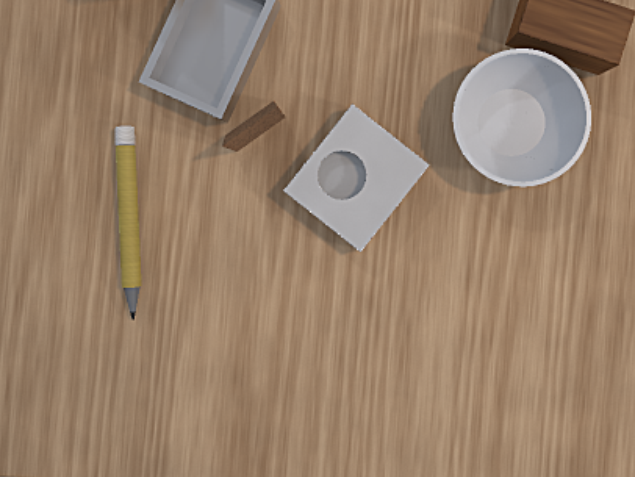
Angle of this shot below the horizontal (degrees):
85
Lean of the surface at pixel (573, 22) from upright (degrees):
90
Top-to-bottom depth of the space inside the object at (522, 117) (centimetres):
3.1
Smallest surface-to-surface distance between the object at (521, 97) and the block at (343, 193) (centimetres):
2.5
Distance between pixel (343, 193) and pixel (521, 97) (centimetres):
15.2
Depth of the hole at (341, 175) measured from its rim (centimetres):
1.0
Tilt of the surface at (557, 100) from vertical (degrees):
41
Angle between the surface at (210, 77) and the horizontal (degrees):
0
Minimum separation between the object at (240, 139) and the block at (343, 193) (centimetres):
3.5
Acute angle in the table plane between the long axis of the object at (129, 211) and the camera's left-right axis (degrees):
87
